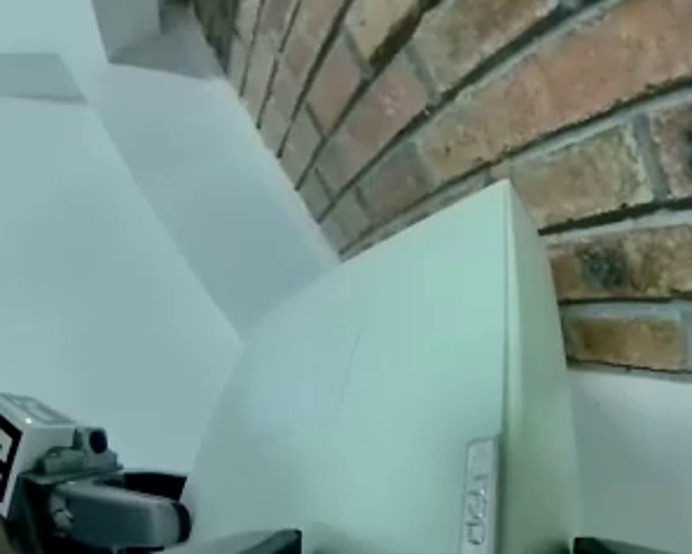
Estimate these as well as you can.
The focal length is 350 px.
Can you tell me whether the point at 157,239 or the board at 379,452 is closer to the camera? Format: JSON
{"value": "board at 379,452"}
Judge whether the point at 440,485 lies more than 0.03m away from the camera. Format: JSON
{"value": true}
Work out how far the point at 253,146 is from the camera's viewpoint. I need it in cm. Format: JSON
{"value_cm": 57.3}
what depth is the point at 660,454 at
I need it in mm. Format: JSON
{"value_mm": 145}
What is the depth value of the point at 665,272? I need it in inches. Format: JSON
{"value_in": 6.1}
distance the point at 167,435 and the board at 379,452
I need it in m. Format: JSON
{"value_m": 0.589}
